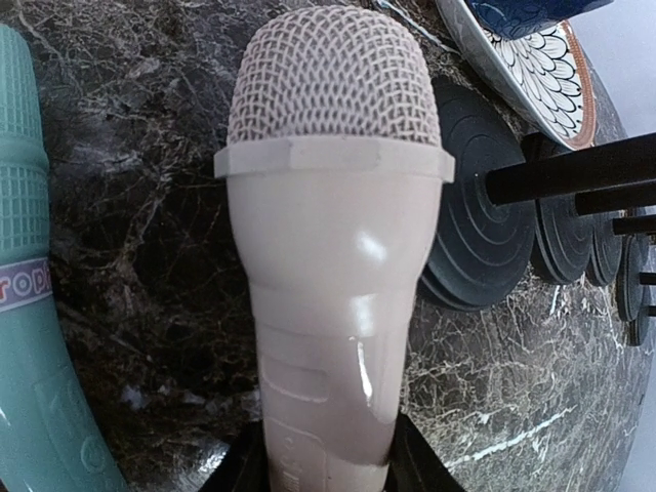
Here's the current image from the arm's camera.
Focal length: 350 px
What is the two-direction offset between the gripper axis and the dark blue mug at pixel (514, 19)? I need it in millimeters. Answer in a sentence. It's 117 millimeters right and 149 millimeters up in the gripper's frame.
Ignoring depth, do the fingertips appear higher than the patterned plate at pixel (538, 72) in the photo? No.
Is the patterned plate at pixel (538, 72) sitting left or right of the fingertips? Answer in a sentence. Measured against the claw, the patterned plate at pixel (538, 72) lies right.
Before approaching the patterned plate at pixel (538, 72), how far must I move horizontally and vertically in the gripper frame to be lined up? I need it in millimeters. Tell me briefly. Move 170 millimeters right and 125 millimeters up.
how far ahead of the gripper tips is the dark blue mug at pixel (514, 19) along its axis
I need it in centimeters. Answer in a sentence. The remaining forward travel before the fingers are even with the dark blue mug at pixel (514, 19) is 14.4 centimeters.
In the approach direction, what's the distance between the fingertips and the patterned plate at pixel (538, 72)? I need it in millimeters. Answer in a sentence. In the gripper's forward direction, the gap from the tips to the patterned plate at pixel (538, 72) measures 193 millimeters.
